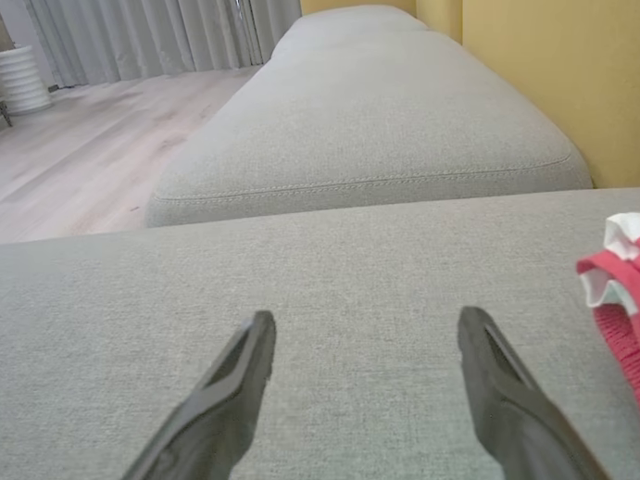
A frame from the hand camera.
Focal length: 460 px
<question>nearer the camera? the surface at (98, 13) or the surface at (573, 183)
Answer in a sentence.</question>
<answer>I'd say the surface at (573, 183).</answer>
<question>What's the z-distance of the surface at (555, 239) from the camera? Tell me briefly.</question>
<answer>About 28.4 centimetres from the camera.</answer>
<question>Roughly how much farther back than the surface at (382, 371) is the surface at (425, 16)? Tell me briefly.</question>
<answer>180.4 centimetres farther.</answer>
<question>Which is more close to camera, the surface at (543, 142) or the surface at (178, 128)? Answer in a sentence.</question>
<answer>That's the surface at (543, 142).</answer>
<question>How far from the surface at (178, 128) is the surface at (98, 13)? Tell me briefly.</question>
<answer>About 191.1 centimetres.</answer>
<question>I want to know how far the surface at (543, 142) is from the surface at (382, 371). Answer in a sentence.</question>
<answer>They're about 45.3 centimetres apart.</answer>
<question>How far are the surface at (573, 183) and the surface at (555, 239) from each other? Tell me briefly.</question>
<answer>Around 27.8 centimetres, point to point.</answer>
